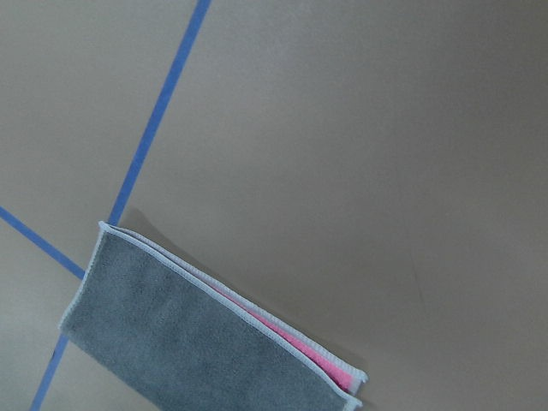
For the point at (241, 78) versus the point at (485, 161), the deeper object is the point at (241, 78).
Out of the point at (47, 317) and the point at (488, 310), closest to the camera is the point at (488, 310).
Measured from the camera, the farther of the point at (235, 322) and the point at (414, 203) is the point at (235, 322).
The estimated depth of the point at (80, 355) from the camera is 15 inches.
